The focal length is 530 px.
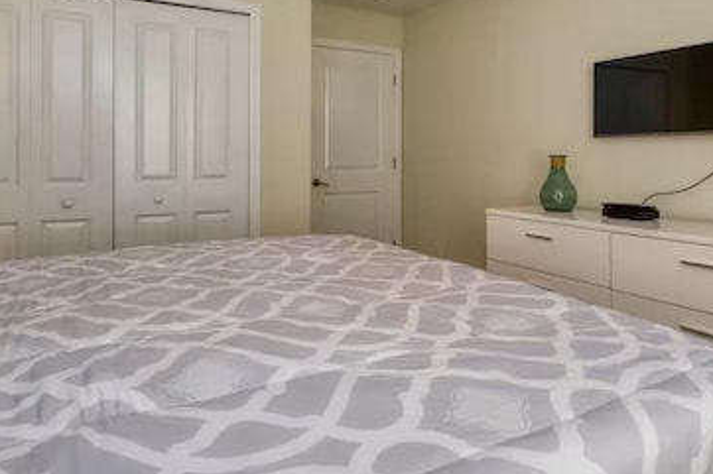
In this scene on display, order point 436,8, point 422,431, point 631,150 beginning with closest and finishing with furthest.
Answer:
point 422,431, point 631,150, point 436,8

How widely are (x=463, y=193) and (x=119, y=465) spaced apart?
11.0 feet

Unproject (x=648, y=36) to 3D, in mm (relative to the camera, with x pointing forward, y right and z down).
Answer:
(2470, 1465, -1005)

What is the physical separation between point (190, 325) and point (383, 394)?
55 cm

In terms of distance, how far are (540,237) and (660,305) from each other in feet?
2.17

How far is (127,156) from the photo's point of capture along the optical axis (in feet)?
9.85

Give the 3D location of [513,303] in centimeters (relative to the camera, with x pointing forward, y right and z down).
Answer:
(135, 40, 16)

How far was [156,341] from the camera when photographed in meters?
1.15

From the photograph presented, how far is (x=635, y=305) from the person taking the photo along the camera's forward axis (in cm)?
219

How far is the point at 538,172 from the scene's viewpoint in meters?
3.23

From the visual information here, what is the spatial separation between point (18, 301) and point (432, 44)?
338 centimetres

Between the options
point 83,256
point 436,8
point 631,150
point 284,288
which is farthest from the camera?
point 436,8

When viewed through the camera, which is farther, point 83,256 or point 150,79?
point 150,79

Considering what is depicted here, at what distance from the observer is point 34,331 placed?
1203 millimetres

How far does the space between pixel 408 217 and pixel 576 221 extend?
2101 mm

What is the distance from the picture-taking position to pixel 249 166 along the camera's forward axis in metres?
3.29

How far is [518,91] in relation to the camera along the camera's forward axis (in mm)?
3282

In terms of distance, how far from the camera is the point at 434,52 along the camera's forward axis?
3.98 m

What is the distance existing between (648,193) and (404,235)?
2.23 meters

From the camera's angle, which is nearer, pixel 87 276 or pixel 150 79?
pixel 87 276

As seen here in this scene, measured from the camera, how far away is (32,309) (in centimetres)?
139

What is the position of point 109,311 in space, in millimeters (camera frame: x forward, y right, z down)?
(1356, -589, 170)

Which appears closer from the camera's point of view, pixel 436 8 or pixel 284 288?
pixel 284 288
